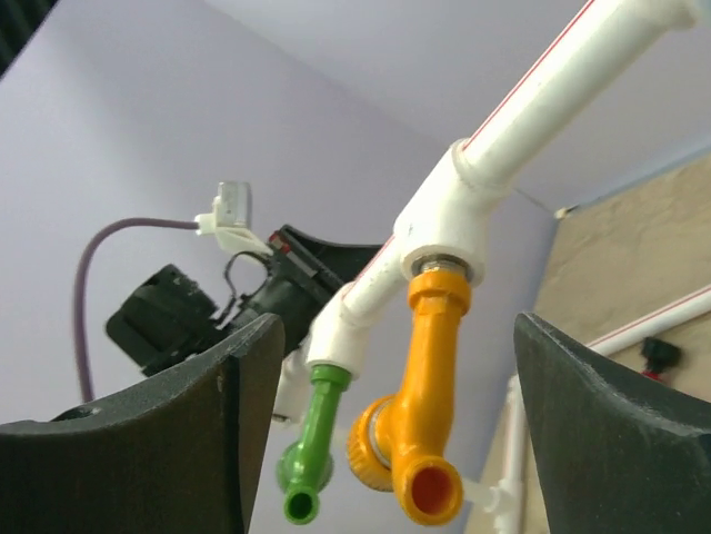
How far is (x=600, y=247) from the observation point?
2.427 feet

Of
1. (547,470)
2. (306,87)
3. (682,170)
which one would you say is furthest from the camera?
(306,87)

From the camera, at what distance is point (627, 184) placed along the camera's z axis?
76.9cm

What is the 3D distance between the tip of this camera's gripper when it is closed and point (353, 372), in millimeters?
184

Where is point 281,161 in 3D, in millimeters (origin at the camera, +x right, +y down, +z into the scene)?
(-120, -174, 819)

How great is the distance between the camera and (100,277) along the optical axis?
71.0 cm

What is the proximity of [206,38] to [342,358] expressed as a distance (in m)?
0.716

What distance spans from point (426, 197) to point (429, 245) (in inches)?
1.16

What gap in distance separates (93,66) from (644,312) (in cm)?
87.1

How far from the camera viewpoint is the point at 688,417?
0.066m

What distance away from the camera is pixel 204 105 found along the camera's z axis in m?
0.808

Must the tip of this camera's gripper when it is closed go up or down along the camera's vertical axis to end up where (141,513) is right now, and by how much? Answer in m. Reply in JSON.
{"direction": "down", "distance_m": 0.018}

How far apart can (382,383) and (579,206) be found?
1.638 feet

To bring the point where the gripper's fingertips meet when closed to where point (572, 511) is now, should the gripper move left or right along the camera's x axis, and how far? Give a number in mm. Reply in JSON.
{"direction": "right", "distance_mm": 31}

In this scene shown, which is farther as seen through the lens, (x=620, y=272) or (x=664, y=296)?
(x=620, y=272)

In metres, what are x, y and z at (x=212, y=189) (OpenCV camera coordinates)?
(-0.220, -0.120, 0.780)

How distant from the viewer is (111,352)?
2.266 feet

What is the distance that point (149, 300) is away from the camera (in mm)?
375

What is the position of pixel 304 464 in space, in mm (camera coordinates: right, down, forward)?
(-30, 119, 293)

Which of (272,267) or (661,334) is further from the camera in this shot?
(661,334)

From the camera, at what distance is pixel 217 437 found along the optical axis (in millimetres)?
100

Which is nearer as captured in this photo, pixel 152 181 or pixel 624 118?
pixel 624 118

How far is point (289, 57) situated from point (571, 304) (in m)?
0.641

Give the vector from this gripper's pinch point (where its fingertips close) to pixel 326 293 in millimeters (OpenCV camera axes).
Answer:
(-37, 4, 254)

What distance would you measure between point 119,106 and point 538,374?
0.815m

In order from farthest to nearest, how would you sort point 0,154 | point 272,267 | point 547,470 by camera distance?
point 0,154 → point 272,267 → point 547,470

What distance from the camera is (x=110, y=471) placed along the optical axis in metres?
0.065
